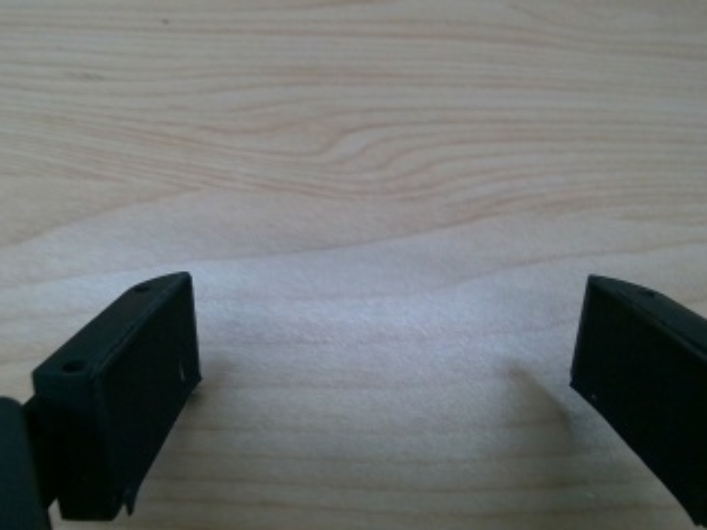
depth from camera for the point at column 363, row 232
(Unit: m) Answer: It's roughly 0.125 m from the lens.
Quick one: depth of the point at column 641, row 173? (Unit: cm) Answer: I'd estimate 14.1 cm.
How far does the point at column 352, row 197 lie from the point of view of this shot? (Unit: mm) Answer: It's 130 mm away.
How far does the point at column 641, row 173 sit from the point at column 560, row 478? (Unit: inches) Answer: 3.6 in or so.
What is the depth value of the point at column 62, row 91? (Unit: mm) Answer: I'd say 143 mm.
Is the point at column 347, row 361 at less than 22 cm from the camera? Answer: yes
